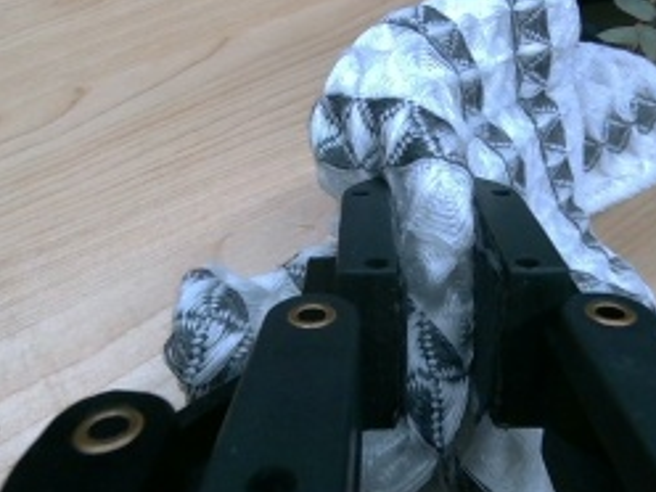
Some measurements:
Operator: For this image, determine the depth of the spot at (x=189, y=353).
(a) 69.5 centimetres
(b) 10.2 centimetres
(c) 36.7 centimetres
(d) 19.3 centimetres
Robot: (b)
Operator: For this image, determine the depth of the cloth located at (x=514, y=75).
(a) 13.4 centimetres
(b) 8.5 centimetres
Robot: (a)
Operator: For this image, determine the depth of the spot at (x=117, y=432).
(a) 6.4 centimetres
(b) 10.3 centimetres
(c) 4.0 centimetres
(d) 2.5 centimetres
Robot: (a)
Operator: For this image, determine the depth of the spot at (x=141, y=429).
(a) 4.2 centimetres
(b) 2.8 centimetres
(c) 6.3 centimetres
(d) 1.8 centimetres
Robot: (c)
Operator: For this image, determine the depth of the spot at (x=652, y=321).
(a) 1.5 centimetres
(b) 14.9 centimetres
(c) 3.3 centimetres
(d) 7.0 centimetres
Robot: (d)
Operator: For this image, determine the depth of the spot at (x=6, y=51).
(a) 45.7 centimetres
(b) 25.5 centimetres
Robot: (b)
